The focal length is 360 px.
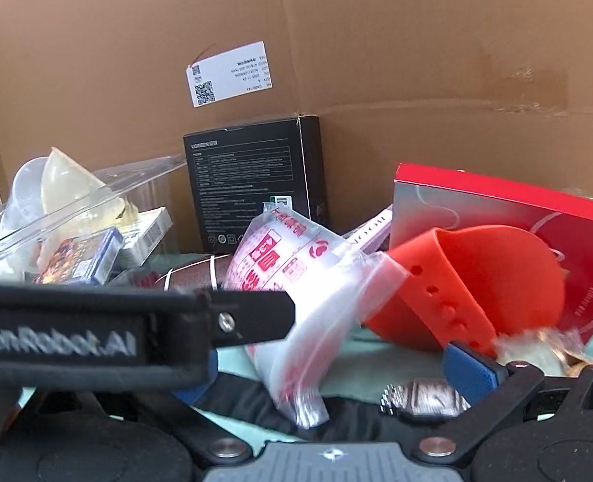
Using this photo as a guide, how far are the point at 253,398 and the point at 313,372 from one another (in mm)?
46

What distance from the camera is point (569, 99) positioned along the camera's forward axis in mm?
197

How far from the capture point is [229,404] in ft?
0.630

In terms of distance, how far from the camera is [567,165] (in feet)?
0.716

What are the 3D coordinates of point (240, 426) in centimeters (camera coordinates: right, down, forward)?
(-3.3, 10.2, 17.7)

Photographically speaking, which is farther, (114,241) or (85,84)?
(85,84)

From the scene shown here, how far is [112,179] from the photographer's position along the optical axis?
347 millimetres

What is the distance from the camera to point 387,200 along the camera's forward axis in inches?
11.20

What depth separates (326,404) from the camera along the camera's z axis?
18.3cm

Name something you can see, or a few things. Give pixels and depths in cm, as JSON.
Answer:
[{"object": "wristwatch", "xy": [423, 396], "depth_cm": 16.7}]

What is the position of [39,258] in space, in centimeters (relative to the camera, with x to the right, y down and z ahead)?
(-23.9, 1.2, 26.7)

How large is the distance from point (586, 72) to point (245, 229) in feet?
0.988

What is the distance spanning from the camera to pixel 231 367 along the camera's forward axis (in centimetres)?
22.3

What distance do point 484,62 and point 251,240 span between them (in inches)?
8.41

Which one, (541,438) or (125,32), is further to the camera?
(125,32)

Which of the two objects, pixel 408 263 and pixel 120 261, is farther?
pixel 120 261

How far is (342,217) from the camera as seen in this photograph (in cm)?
30.2

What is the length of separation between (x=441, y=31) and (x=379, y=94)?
70 millimetres
